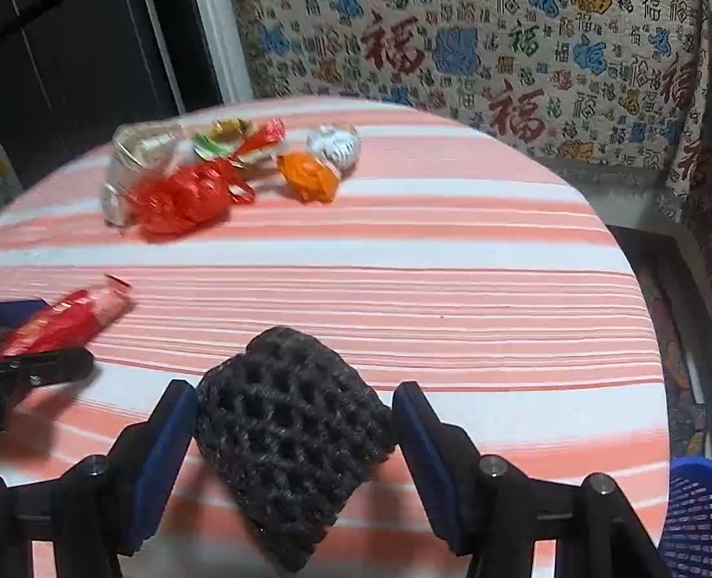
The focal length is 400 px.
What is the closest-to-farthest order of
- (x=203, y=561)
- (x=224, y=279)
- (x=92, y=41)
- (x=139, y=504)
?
(x=139, y=504) → (x=203, y=561) → (x=224, y=279) → (x=92, y=41)

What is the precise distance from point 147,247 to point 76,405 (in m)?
0.135

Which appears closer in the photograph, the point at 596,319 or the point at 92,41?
the point at 596,319

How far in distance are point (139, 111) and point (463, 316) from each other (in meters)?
0.890

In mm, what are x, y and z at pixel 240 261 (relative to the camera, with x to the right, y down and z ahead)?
(-73, -17, 246)

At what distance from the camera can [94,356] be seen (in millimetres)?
192

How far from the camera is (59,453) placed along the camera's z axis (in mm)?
146

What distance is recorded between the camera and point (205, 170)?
26.2 cm

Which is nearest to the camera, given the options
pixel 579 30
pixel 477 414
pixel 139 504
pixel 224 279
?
pixel 139 504

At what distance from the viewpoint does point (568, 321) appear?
0.197m

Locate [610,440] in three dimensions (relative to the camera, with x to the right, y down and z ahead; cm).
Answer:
(12.0, 6.8, 14.6)

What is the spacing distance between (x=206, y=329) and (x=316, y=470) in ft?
0.399

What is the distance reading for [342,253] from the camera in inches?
9.70

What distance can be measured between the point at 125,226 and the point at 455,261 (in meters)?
0.259

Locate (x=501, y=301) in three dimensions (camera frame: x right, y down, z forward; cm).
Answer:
(8.1, 0.7, 21.1)

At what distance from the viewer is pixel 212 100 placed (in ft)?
2.326

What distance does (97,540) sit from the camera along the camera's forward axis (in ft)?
0.162

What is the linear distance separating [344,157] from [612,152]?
2.280 ft

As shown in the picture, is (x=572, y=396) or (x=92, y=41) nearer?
(x=572, y=396)

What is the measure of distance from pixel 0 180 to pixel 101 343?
5.433 ft

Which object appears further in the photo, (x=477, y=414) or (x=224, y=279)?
(x=224, y=279)

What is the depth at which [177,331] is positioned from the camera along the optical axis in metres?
0.205

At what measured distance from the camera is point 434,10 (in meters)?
0.560
